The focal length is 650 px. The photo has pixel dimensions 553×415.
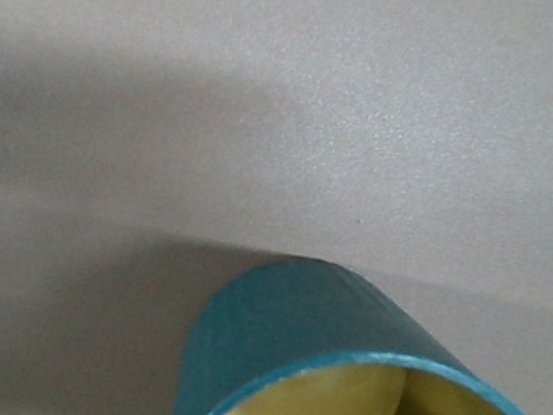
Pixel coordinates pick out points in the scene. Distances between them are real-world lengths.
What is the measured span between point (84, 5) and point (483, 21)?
11.9 cm

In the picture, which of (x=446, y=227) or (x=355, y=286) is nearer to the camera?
(x=355, y=286)

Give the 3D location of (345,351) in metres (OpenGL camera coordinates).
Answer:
(0.013, -0.027, -0.121)

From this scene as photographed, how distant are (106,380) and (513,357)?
0.133 m

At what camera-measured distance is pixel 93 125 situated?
0.194m

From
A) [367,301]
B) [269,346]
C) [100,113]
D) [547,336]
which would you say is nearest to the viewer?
[269,346]

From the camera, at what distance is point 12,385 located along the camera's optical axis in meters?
0.203

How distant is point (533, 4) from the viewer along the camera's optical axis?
0.665ft

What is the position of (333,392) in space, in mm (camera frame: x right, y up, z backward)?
(18, -59, -207)

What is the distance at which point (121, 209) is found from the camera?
19.8 cm

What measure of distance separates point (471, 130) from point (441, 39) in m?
0.029

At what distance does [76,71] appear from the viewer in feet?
0.628

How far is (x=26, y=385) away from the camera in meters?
0.203

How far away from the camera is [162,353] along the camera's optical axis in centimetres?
20.7

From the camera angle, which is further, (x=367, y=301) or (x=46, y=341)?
(x=46, y=341)

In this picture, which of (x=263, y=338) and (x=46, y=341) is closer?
(x=263, y=338)

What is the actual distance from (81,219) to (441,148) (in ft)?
0.371

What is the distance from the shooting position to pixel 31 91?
19.1 cm

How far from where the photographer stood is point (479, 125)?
20.6 centimetres

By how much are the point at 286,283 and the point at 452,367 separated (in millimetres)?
70

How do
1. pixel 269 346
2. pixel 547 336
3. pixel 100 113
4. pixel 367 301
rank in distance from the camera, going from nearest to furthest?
pixel 269 346 → pixel 367 301 → pixel 100 113 → pixel 547 336

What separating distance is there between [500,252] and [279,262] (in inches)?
2.75

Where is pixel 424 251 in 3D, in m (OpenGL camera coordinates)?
(0.046, -0.014, -0.210)
